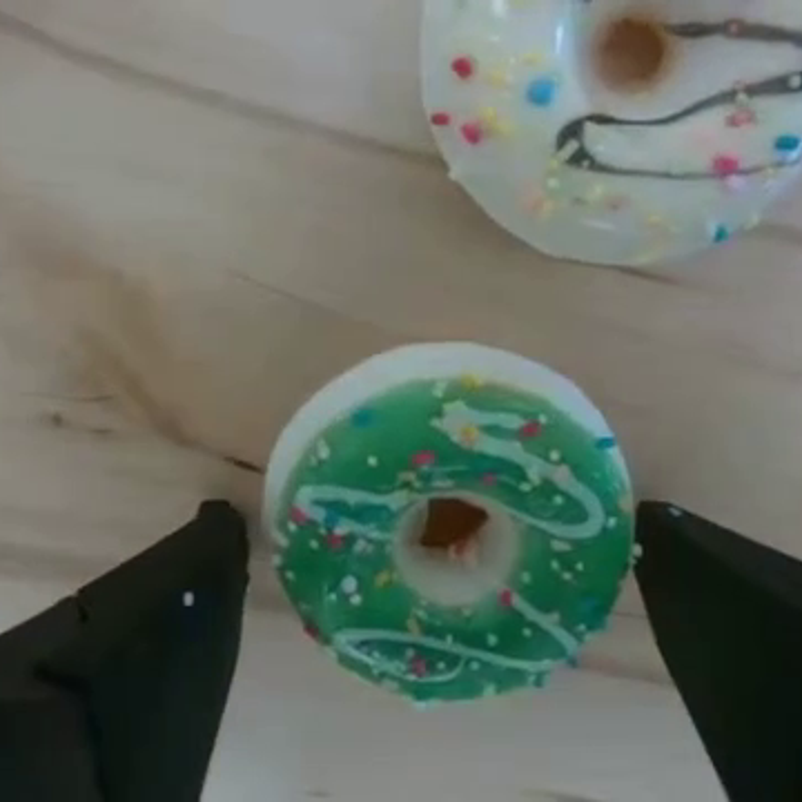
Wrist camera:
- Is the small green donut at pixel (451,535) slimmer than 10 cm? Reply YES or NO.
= YES.
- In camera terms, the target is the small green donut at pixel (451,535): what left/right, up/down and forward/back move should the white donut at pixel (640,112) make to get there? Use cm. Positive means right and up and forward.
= [-2.0, -5.1, 1.8]
